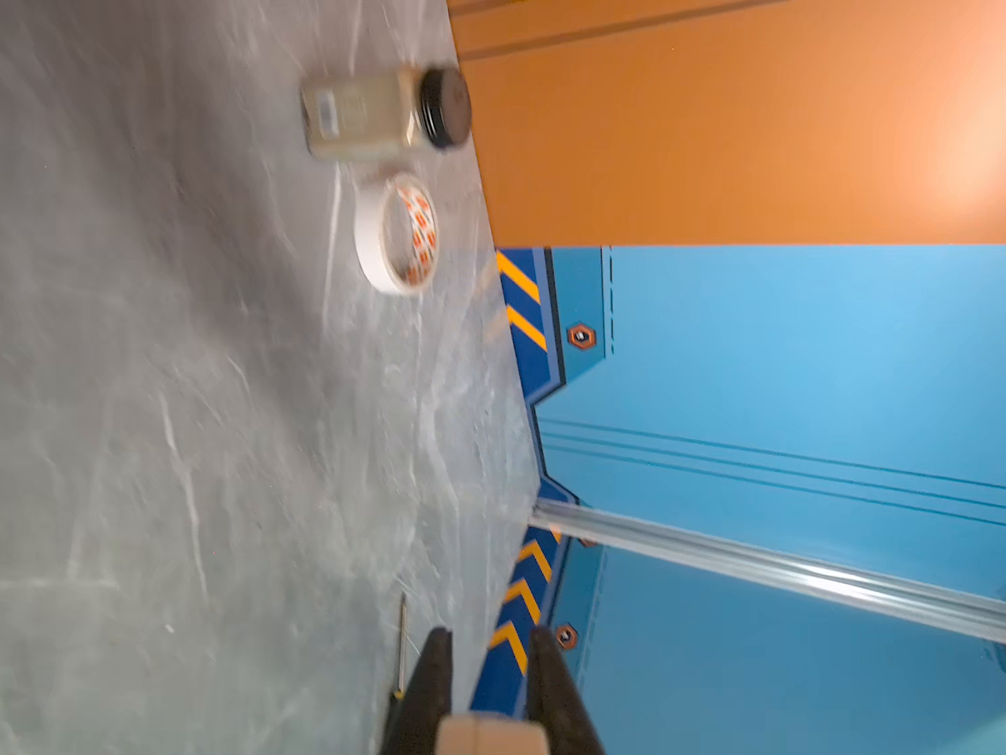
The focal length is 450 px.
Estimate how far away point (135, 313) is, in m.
0.224
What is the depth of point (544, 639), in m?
0.100
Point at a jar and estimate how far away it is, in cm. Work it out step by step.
Pixel: (397, 113)
Opposite edges: (306, 126), (469, 101)
Size in pixels = √((469 − 306)² + (126 − 101)²) = 165 px
Actual size ≈ 10.9 cm
Depth = focal length × actual size ÷ size in pixels = 450 × 10.9 ÷ 165 = 29.7 cm
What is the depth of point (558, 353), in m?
0.703
